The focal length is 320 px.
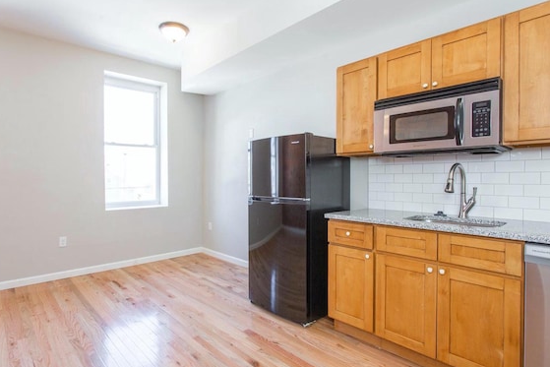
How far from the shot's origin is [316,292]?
2615mm

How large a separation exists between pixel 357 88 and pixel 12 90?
11.8ft

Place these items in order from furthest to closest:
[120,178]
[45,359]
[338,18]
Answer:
[120,178]
[338,18]
[45,359]

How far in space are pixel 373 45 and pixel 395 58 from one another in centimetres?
61

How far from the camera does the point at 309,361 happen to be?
6.80 feet

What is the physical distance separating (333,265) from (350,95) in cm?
136

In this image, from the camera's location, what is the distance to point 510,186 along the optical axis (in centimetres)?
212

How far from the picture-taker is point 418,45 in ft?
7.26

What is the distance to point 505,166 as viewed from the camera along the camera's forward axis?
2143mm

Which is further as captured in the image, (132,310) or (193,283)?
(193,283)

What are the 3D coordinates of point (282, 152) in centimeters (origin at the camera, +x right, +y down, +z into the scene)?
(7, -26, 271)

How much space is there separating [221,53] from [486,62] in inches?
96.0

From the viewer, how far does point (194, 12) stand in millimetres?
3108

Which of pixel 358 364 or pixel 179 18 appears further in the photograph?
pixel 179 18

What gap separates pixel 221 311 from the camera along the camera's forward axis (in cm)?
283

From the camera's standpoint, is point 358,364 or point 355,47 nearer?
point 358,364

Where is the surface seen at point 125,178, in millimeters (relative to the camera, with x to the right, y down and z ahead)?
(-2098, -67, 4398)

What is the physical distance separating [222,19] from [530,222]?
3123mm

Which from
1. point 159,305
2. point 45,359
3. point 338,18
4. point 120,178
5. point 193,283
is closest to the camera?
point 45,359

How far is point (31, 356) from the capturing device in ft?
6.77

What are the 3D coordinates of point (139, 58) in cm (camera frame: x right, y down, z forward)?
(-182, -167, 424)

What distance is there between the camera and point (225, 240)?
4578 millimetres

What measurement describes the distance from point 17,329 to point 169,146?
9.28 feet
